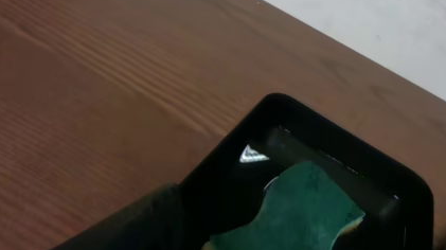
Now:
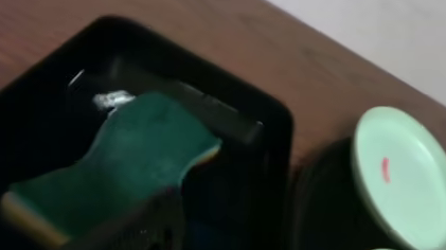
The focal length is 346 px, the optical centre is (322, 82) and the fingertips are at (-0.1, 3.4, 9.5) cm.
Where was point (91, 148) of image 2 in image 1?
[260, 211]
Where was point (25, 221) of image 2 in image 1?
out of view
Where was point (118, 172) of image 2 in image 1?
[282, 234]
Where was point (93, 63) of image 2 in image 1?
[259, 133]
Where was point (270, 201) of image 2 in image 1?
out of view
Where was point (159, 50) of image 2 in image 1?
[310, 123]
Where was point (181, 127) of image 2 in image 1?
[330, 197]
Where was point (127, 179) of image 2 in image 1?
[289, 242]
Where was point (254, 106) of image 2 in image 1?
[390, 180]
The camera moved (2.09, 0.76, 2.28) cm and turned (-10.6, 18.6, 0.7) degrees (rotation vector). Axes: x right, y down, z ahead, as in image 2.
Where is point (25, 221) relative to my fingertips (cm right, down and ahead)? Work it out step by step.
Match in image 1: out of view, so can't triangulate
Depth ≈ 17.4 cm
Right of the camera ≈ -15.2 cm
Down from the camera ≈ 7.1 cm
From the fingertips = (right, down, depth) - fingertips = (-15.2, 7.1, 17.4) - (-0.1, 3.4, 9.5) = (-15.1, 3.7, 7.9) cm
Between the fingers? no
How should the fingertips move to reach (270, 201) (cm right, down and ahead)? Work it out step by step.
Match in image 1: out of view, so can't triangulate
Depth ≈ 28.8 cm
Right of the camera = (x - centre x) · depth / focal length = (270 - 322) · 28.8 / 346 = -4.3 cm
Down from the camera = (y - centre y) · depth / focal length = (201 - 82) · 28.8 / 346 = 9.9 cm
From the fingertips = (right, down, depth) - fingertips = (-4.3, 9.9, 28.8) - (-0.1, 3.4, 9.5) = (-4.2, 6.5, 19.3) cm
Between the fingers? no
